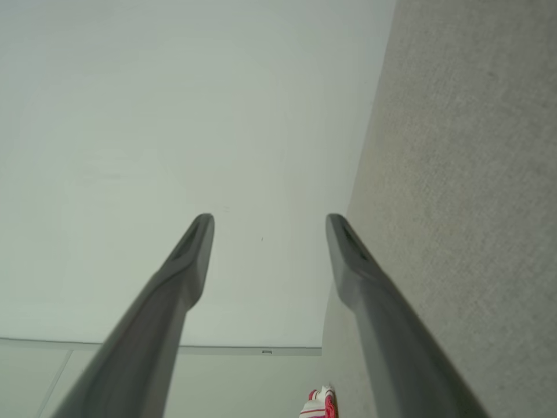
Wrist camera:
- line length pixel 490,343 to the garment near 319,403: 512 mm
- distance camera to pixel 536,352: 142 mm
- pixel 357,305 → pixel 536,352 length: 134 mm
- the garment near 319,403 z distance from camera: 573 mm
- farther from viewpoint pixel 271,362 vs pixel 97,90: pixel 271,362
- farther target (pixel 495,145, pixel 357,305): pixel 495,145
- pixel 490,343 depth estimate: 170 mm
